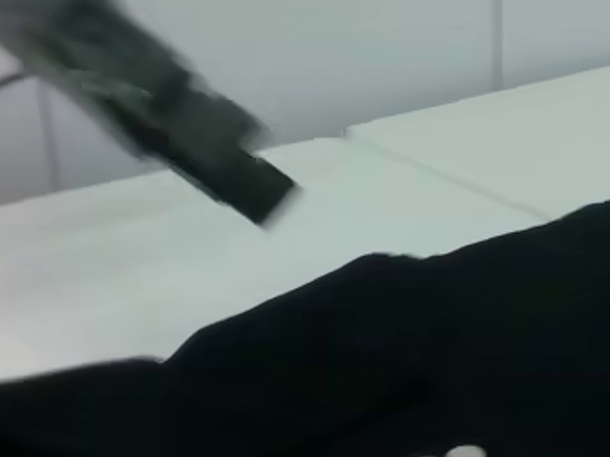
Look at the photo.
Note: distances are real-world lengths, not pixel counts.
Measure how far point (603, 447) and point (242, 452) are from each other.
roughly 14.2 centimeters

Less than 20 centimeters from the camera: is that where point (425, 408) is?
no

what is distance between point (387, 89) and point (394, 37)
roughly 4.8 centimeters

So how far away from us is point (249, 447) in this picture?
roughly 44.9 centimeters

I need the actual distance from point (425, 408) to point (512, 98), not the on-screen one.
roughly 55.8 centimeters

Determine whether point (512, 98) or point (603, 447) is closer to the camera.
point (603, 447)

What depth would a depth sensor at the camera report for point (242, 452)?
roughly 44.7 centimeters

